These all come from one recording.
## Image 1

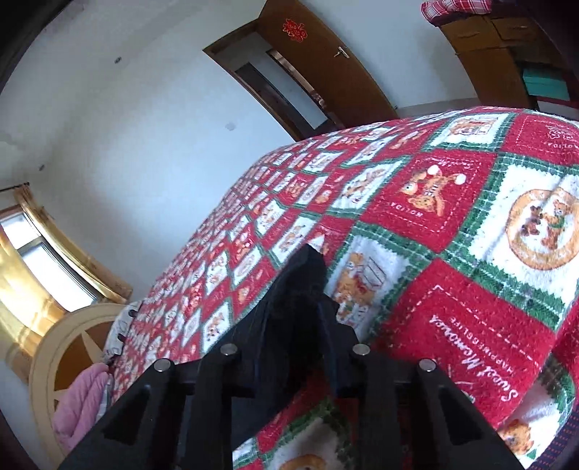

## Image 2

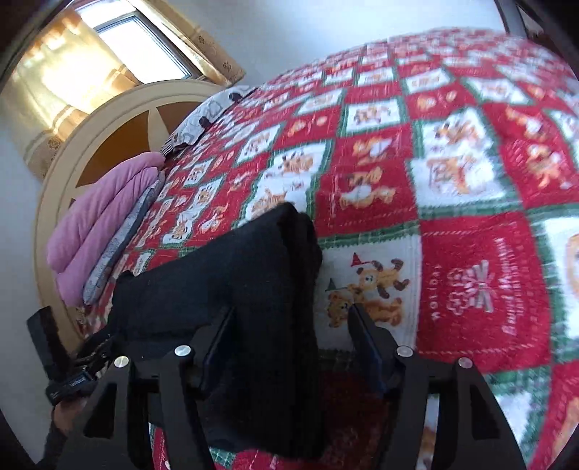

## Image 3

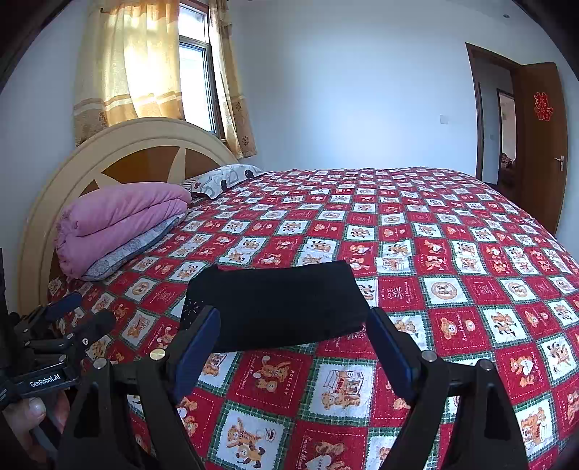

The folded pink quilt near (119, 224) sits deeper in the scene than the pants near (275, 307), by 22.9 cm.
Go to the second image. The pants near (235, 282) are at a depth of 11.8 cm.
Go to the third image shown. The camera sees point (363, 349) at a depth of 27.9 cm.
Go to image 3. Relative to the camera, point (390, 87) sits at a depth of 164.1 cm.
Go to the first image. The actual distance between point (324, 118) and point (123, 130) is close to 355.9 cm.
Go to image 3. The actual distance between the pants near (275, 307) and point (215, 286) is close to 12.3 cm.
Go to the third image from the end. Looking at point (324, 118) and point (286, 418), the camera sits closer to point (286, 418).
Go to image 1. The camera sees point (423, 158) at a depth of 16.4 cm.
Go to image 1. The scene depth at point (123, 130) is 167.4 cm.
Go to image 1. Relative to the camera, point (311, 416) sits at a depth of 10.4 cm.
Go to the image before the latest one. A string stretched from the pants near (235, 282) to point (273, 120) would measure 38.1 cm.
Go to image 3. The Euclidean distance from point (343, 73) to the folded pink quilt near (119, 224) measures 232.2 cm.
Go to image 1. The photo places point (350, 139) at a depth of 52.2 cm.
